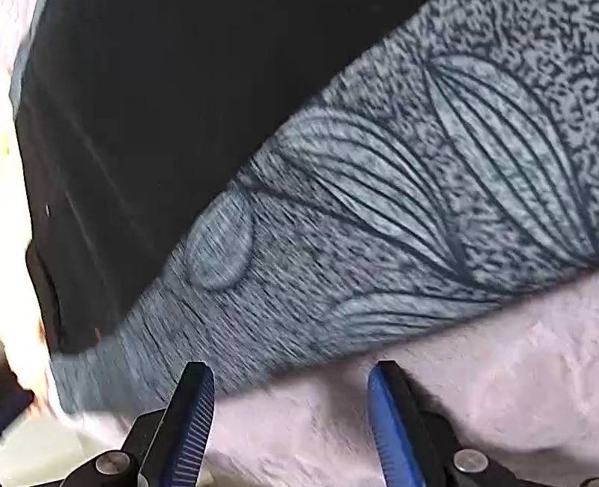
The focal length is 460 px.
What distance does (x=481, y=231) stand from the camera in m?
0.08

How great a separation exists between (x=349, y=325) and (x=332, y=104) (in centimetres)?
5.3

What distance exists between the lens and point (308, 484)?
155mm

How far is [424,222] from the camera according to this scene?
3.50 inches

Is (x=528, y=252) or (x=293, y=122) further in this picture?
(x=293, y=122)

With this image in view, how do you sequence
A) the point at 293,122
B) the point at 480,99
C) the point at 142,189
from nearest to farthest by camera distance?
the point at 480,99 < the point at 293,122 < the point at 142,189

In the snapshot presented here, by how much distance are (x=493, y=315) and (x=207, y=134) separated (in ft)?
0.30

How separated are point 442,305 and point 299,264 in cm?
4.0

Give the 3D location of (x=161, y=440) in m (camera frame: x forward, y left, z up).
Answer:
(0.084, 0.028, -0.039)

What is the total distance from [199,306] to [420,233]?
94 mm

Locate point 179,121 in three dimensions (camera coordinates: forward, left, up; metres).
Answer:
(0.138, 0.037, 0.038)

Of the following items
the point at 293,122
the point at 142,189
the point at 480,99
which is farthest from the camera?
the point at 142,189

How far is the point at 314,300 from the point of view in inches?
4.65

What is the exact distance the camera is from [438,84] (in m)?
0.08

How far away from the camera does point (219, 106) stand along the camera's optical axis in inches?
4.83

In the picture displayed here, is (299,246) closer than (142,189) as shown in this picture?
Yes

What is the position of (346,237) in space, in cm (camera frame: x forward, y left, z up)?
(10.4, -1.1, 0.1)

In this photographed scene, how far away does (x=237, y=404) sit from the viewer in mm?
169

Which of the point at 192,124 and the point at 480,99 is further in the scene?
the point at 192,124

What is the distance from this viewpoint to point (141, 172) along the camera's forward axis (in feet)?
0.53

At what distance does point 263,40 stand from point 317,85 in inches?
0.82

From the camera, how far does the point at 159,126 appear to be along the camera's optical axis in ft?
0.48

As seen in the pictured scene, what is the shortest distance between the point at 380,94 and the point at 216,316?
9.6 centimetres
